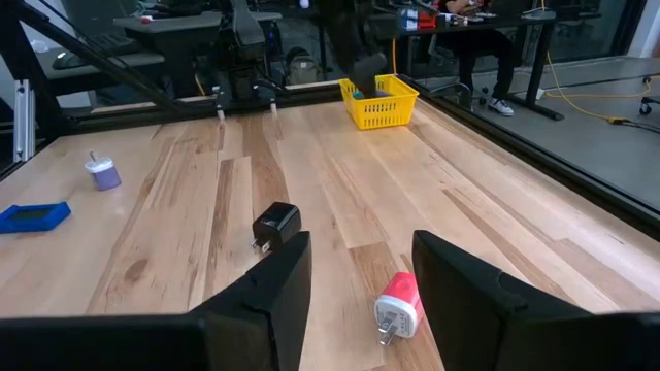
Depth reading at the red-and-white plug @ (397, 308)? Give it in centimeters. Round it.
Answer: 22 centimeters.
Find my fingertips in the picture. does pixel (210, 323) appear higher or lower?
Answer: Lower.
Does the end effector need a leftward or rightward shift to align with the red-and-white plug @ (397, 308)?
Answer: Right.
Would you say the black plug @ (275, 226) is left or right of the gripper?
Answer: Left.
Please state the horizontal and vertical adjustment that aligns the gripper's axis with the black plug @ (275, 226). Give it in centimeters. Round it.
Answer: 7 centimeters left, 9 centimeters down.
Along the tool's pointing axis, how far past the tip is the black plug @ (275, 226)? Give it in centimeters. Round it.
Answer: 18 centimeters.
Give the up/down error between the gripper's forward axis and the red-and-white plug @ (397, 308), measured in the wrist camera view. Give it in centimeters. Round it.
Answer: 10 centimeters down.
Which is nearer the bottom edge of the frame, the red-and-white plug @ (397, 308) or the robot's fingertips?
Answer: The red-and-white plug @ (397, 308).
